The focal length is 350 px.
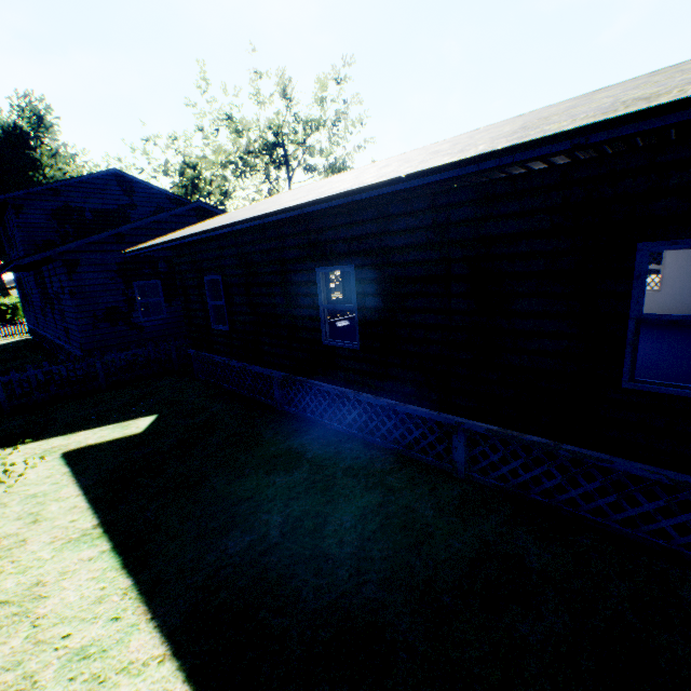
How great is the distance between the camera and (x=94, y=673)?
3.27 meters

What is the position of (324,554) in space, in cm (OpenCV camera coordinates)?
(-27, 267, 442)

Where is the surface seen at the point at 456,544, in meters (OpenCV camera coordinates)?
(1.41, 2.54, 4.41)

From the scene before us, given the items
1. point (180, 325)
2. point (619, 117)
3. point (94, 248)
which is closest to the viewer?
point (619, 117)

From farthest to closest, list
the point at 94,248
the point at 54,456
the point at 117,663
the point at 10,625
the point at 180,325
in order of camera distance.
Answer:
the point at 180,325 > the point at 94,248 > the point at 54,456 > the point at 10,625 > the point at 117,663

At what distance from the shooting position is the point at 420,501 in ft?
17.2

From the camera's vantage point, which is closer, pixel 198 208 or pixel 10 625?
pixel 10 625

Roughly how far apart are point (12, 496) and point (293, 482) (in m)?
5.08

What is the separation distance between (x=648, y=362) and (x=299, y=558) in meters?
8.26

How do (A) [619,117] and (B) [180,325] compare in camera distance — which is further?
(B) [180,325]

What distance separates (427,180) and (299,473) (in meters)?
5.07

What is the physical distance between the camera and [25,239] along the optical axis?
1859 centimetres

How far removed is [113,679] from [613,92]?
948 centimetres

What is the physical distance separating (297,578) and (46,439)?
793 centimetres

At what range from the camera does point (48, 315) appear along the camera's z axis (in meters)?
17.4

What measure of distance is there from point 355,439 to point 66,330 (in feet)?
46.5

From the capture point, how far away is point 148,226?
1394 centimetres

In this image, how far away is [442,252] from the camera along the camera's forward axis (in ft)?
16.7

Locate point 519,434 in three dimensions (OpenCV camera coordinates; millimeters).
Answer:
(2439, 1246, 4832)

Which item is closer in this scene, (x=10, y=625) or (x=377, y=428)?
(x=10, y=625)

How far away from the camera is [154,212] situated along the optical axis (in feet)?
75.5

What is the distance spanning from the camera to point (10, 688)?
320cm

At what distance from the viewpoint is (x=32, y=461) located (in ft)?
24.2
